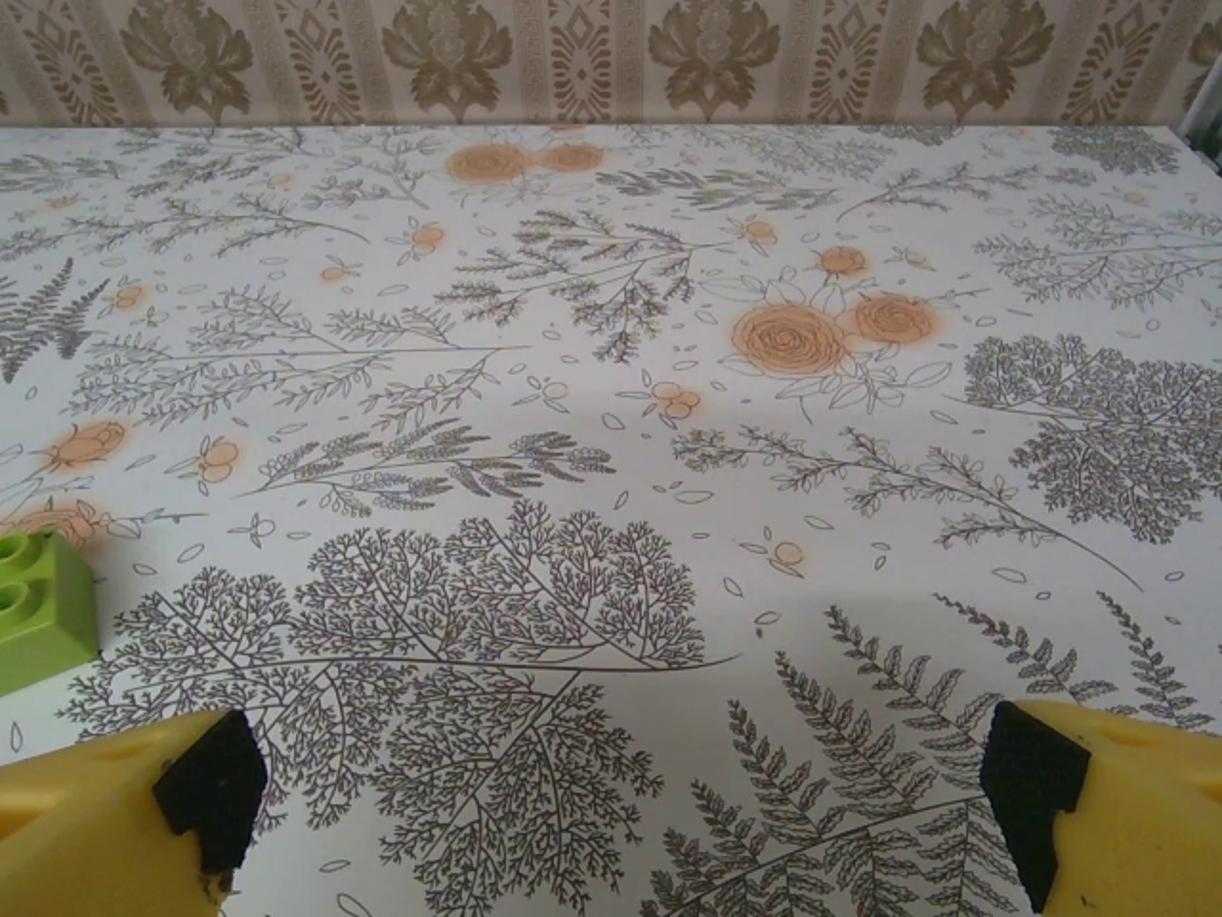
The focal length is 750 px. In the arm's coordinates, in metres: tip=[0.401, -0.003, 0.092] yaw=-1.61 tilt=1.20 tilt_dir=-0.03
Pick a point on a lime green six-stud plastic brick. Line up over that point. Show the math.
Lime green six-stud plastic brick: at (48, 612)
Spot straight below the gripper: (631, 901)
Gap right in the image ≈ -0.137 m
Gap up in the image ≈ 0.059 m
Image right, in the arm's axes = (cos(yaw), sin(yaw)) = (cos(-1.61), sin(-1.61)) = (-0.039, -0.999)
Image up, in the arm's axes = (-sin(yaw), cos(yaw)) = (0.999, -0.039)
Move = gap right * image right + gap up * image up = -0.137 * (-0.039, -0.999) + 0.059 * (0.999, -0.039) = (0.064, 0.135) m
New position = tip + move = (0.401, -0.003) + (0.064, 0.135) = (0.465, 0.132) m
Distance to move = sqrt(0.064^2 + 0.135^2) = 0.149 m
Lined up to begin with (within 0.02 m)? 0.149 >= 0.02, so no
